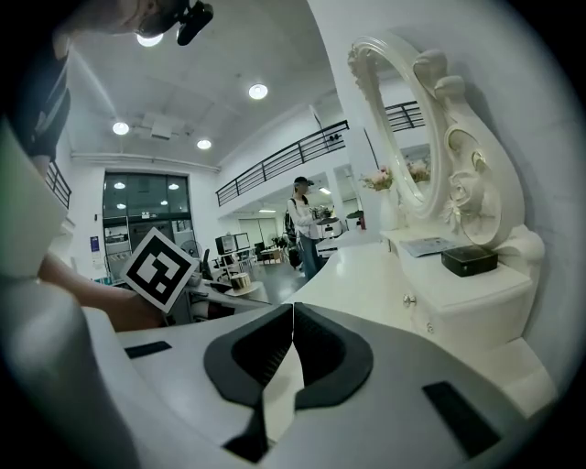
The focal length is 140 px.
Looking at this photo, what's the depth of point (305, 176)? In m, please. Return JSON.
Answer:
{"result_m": 3.69}
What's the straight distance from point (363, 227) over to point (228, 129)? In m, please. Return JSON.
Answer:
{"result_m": 5.35}
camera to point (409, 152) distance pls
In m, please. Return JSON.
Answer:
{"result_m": 2.62}
